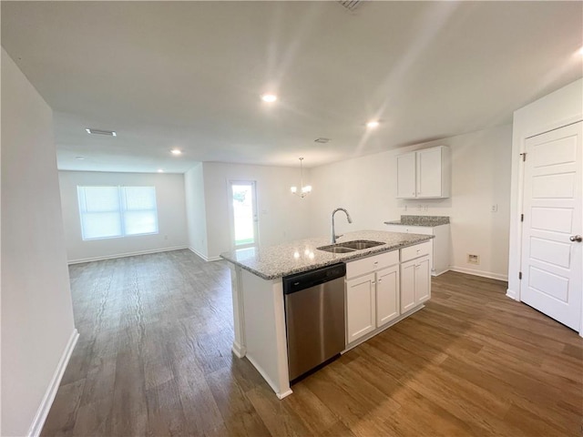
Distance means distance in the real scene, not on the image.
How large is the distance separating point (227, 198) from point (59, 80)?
417 centimetres

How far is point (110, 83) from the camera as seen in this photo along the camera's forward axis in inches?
79.4

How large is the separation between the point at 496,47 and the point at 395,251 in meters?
1.81

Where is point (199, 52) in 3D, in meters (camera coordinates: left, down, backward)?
(0.63, -1.14, -1.66)

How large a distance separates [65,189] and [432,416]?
831 cm

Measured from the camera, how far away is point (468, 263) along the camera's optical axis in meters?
4.24

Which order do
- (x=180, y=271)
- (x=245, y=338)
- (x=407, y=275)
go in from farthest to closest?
(x=180, y=271)
(x=407, y=275)
(x=245, y=338)

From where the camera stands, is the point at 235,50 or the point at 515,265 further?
the point at 515,265

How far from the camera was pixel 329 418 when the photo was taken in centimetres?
157

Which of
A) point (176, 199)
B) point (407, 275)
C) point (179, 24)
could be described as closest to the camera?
point (179, 24)

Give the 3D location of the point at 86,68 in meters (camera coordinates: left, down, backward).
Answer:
(1.53, -1.11, -1.80)

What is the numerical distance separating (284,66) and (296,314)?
1.90 meters

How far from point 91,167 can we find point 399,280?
708 cm

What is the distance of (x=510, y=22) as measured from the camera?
1482mm

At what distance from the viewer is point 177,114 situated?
108 inches

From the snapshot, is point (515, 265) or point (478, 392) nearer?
point (478, 392)

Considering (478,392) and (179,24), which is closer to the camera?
(179,24)

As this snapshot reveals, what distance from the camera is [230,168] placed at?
6066mm

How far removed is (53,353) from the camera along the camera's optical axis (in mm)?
1980

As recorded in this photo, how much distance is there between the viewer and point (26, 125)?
186 cm

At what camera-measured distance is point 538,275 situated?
2.84m

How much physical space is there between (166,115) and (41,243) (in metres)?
1.70

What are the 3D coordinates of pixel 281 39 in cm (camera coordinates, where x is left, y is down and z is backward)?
(6, -116, -157)
